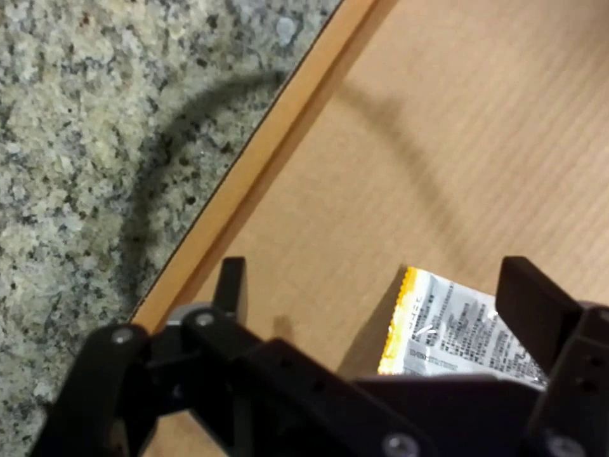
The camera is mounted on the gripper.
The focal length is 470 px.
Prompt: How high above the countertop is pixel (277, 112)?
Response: 2.5 centimetres

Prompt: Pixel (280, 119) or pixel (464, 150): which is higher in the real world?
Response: pixel (280, 119)

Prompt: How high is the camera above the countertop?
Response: 23.7 centimetres

